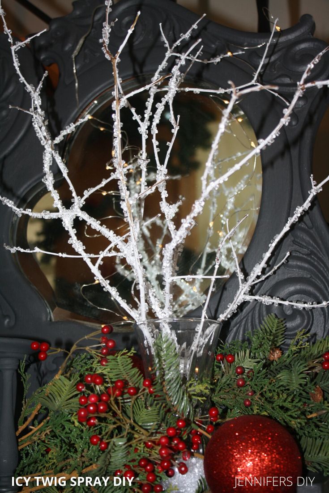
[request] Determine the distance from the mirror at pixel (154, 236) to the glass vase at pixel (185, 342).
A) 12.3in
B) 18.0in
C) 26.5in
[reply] A
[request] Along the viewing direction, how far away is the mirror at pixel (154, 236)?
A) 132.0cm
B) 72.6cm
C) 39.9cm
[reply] A
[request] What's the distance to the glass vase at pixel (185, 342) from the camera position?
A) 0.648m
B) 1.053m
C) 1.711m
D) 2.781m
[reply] B
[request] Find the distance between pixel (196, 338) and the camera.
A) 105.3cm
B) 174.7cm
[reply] A
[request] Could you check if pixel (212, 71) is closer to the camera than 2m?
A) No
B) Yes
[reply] B
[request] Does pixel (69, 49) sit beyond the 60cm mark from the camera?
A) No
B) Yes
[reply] B
